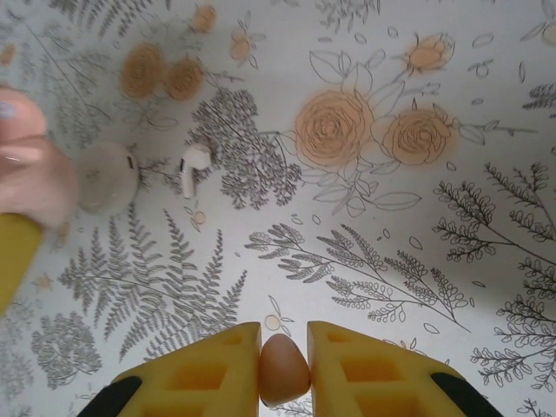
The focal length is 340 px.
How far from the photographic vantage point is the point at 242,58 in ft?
0.652

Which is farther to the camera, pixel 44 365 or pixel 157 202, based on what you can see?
pixel 44 365

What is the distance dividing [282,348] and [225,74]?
168mm

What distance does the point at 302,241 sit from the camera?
0.567ft

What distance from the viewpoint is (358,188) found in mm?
164

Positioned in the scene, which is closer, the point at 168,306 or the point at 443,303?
the point at 443,303

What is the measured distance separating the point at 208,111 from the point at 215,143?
0.85 inches

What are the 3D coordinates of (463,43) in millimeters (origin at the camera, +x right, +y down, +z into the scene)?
(82, -74, 150)

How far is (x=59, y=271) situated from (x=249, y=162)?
174mm

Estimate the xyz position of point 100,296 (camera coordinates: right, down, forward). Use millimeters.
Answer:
(-123, 60, 229)

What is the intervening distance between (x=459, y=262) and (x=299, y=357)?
0.092 m

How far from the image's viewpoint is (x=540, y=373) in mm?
128

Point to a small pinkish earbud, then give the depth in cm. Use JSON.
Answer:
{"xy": [283, 369], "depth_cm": 8.3}

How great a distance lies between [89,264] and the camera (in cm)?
23.7

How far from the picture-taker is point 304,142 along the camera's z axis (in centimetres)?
17.8

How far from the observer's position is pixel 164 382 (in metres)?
0.062

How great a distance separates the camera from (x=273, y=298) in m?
0.177

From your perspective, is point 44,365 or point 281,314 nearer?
point 281,314
